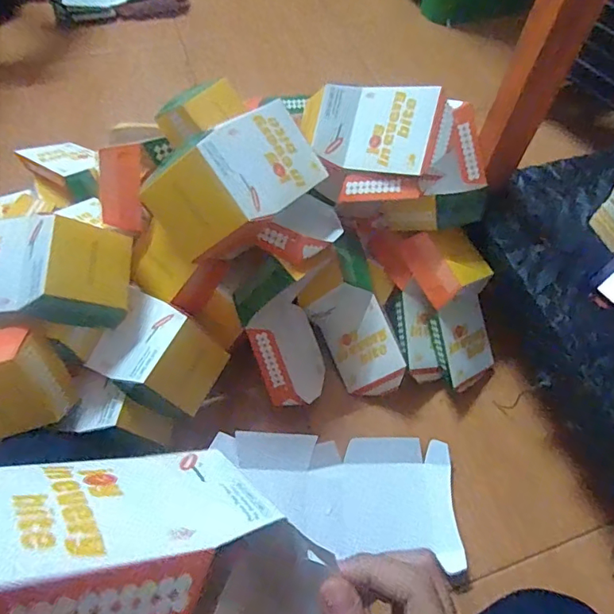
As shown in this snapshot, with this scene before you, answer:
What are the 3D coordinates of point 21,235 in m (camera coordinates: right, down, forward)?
(-0.309, -0.078, 0.522)

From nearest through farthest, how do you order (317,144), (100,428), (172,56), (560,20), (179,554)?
(179,554) < (560,20) < (100,428) < (317,144) < (172,56)

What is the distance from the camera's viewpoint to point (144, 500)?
0.258 metres

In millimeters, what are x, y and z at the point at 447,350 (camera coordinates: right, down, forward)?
(189, 58, 642)

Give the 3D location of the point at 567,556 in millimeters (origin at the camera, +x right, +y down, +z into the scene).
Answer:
(315, 301, 582)

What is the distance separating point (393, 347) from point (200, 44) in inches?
35.33

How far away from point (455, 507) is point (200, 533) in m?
0.465

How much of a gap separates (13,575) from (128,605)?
0.164 ft

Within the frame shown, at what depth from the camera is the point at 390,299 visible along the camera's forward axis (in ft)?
2.231

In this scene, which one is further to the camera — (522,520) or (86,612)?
(522,520)

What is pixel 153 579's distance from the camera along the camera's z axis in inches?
8.64

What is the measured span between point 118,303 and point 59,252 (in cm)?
8.4

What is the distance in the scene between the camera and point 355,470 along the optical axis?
63.0 centimetres

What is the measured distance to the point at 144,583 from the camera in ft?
0.711

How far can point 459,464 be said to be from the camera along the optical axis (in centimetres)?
64.7

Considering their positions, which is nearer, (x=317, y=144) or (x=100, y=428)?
(x=100, y=428)

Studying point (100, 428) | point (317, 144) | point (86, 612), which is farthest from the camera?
point (317, 144)

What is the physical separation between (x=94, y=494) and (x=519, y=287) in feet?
1.794

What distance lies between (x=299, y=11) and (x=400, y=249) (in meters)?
0.909

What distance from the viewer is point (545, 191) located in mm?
690

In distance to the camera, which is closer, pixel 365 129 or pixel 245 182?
pixel 245 182

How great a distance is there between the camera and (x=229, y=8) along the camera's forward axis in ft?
3.972

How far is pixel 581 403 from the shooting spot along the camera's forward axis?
560 mm
